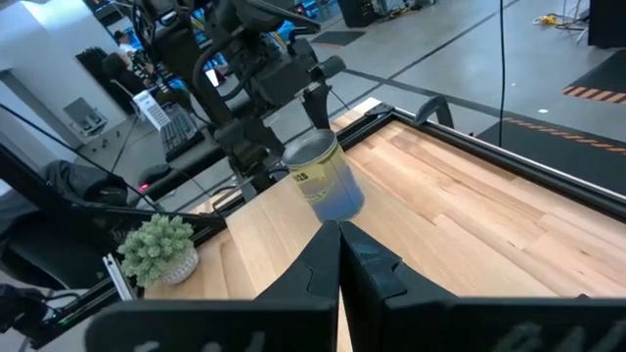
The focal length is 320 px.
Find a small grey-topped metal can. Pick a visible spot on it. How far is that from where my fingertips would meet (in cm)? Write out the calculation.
Where the fingertips would meet: at (341, 232), depth: about 10.9 cm
Small grey-topped metal can: at (314, 157), depth: about 34.1 cm
Ahead = object depth - fingertip depth = 34.1 - 10.9 = 23.2 cm
Right of the fingertips: about -0.6 cm
Down from the fingertips: about -4.1 cm
Distance = sqrt(ahead^2 + right^2 + down^2) = sqrt(23.2^2 + (-0.6)^2 + (-4.1)^2) = 23.6 cm
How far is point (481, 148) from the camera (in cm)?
57.7
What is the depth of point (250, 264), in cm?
40.7
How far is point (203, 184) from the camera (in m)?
1.091
